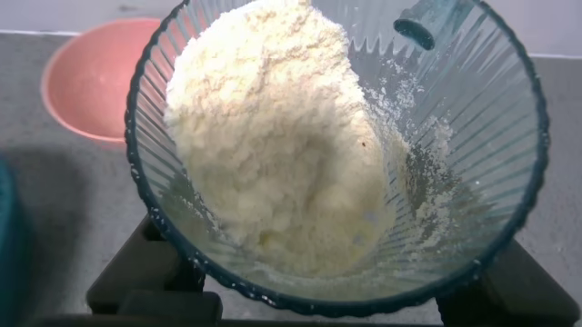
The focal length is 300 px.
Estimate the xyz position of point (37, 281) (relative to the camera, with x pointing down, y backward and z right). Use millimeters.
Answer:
(95, -241, -207)

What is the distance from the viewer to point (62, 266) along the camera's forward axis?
0.248m

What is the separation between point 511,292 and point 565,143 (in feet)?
1.497

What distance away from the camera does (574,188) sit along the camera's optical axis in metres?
0.357

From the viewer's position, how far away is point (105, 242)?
261 mm

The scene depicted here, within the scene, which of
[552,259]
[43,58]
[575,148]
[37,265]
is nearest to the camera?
[37,265]

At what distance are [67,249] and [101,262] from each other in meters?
0.032

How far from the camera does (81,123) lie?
262 millimetres

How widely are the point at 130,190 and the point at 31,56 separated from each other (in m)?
0.231

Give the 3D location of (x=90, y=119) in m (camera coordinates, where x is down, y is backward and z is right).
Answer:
(-0.045, -0.280, -0.190)

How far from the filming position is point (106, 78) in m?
0.298

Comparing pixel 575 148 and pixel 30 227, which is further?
pixel 575 148

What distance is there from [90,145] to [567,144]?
1.916 feet

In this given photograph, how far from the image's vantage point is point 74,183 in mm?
283

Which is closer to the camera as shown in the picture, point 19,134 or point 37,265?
point 37,265

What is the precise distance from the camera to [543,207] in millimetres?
337

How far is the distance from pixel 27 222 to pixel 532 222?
0.502 meters

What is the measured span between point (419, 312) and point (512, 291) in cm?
23.3

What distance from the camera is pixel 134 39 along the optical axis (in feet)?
0.976

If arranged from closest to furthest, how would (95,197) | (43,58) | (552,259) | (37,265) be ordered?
(37,265) < (95,197) < (552,259) < (43,58)

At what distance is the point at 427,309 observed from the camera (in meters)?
0.269

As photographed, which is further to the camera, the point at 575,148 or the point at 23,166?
the point at 575,148

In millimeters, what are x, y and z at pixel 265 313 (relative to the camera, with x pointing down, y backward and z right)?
(125, -250, -19)
